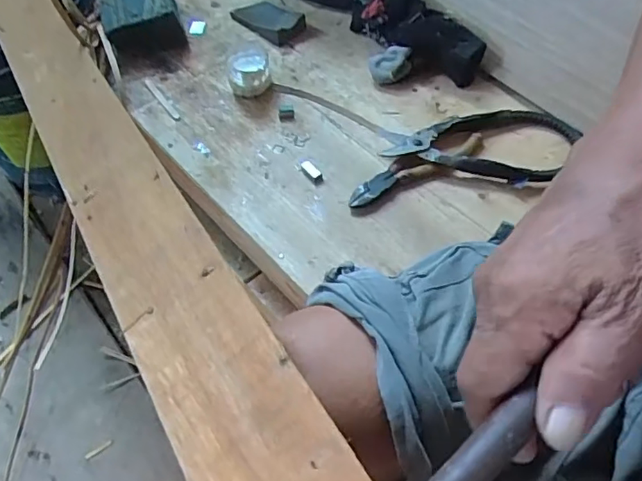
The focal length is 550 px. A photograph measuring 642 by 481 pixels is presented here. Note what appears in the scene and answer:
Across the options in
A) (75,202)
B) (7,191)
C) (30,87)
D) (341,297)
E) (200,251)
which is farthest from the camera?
(7,191)

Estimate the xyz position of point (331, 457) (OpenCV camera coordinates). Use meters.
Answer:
(0.005, 0.106, 0.268)

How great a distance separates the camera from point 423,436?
11.99 inches

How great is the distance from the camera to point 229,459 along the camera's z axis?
28.0cm

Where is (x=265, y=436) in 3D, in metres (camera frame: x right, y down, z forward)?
(-0.028, 0.100, 0.281)

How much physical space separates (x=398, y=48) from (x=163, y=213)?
390 mm

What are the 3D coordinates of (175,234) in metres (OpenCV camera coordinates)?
(-0.100, -0.004, 0.380)

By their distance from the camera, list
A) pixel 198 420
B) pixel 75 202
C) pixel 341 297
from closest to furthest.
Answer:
pixel 198 420, pixel 341 297, pixel 75 202

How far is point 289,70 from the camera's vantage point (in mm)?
691

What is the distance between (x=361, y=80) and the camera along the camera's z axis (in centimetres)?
66.7

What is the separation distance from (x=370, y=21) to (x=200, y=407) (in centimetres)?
53.0

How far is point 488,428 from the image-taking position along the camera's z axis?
0.197 meters

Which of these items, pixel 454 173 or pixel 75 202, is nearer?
pixel 75 202

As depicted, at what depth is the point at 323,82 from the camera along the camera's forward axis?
0.674 metres

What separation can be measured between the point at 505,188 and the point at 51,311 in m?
0.676

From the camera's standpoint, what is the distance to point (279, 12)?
0.742 m

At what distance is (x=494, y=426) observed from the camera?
197 mm

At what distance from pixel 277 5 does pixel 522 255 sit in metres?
0.652

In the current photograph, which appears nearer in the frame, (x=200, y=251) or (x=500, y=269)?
(x=500, y=269)

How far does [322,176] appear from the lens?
0.591m

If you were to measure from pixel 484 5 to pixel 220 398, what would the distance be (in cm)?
55.1

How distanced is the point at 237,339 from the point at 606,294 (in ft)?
0.651
